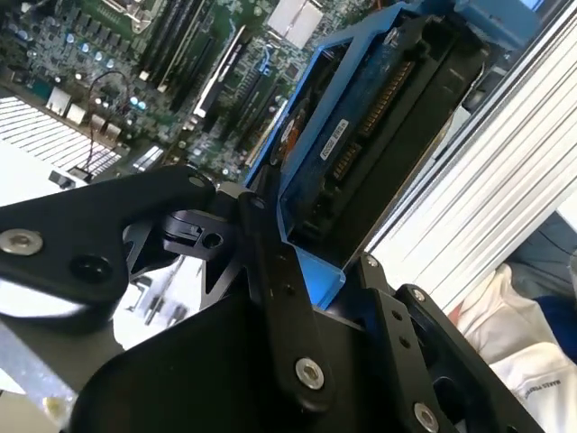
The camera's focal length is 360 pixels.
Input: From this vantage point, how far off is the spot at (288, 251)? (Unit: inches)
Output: Approx. 3.8 in.
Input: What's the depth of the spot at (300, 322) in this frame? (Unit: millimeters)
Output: Approx. 74 mm.
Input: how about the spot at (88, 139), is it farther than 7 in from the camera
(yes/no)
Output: Yes.
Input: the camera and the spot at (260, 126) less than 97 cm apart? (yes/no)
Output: Yes.
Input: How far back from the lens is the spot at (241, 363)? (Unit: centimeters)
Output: Approx. 6.9 cm.
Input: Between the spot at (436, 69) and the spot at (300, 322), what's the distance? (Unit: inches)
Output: Approx. 3.1 in.
